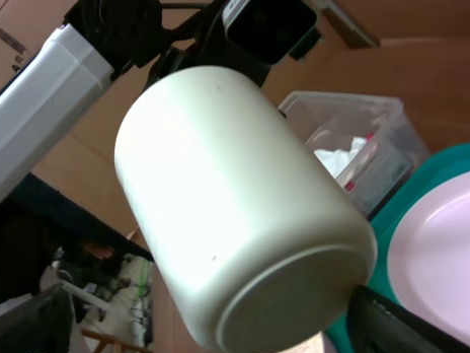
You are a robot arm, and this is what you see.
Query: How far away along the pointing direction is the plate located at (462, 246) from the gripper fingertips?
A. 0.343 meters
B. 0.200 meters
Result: B
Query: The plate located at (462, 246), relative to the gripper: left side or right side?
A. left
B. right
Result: B
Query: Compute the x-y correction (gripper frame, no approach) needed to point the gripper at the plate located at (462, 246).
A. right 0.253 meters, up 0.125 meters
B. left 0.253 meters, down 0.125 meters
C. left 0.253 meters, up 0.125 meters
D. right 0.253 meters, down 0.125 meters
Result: D
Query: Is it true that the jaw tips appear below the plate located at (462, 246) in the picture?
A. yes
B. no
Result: A
